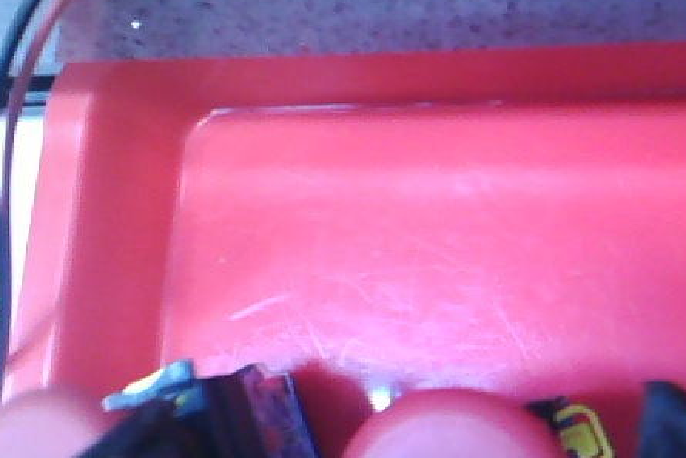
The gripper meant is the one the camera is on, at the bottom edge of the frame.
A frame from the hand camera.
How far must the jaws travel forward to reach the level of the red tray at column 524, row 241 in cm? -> 8.3 centimeters
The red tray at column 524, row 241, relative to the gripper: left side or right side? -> Right
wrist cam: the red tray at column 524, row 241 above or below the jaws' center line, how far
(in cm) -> 0.4 centimeters up
